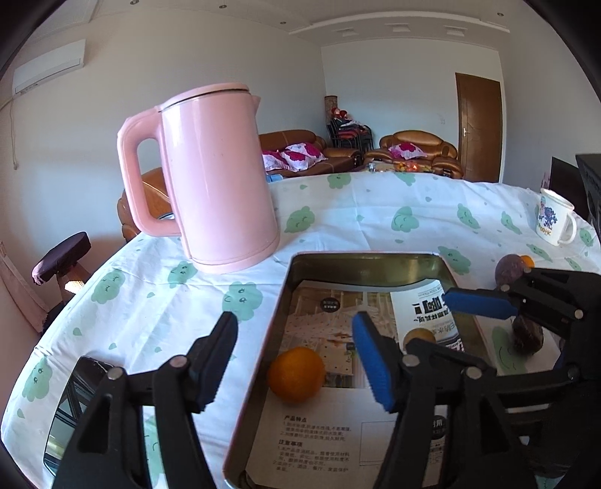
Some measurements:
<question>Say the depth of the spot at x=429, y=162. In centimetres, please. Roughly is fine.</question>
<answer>The depth is 267 cm.</answer>
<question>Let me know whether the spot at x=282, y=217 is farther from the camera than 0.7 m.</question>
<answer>no</answer>
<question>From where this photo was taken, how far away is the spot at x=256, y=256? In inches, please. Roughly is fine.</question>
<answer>12 in from the camera.</answer>
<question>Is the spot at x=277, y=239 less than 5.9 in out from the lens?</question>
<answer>no</answer>
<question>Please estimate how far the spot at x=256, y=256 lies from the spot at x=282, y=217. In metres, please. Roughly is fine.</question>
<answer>roughly 0.12 m</answer>
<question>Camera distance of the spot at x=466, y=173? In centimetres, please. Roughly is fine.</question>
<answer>About 307 cm from the camera.</answer>
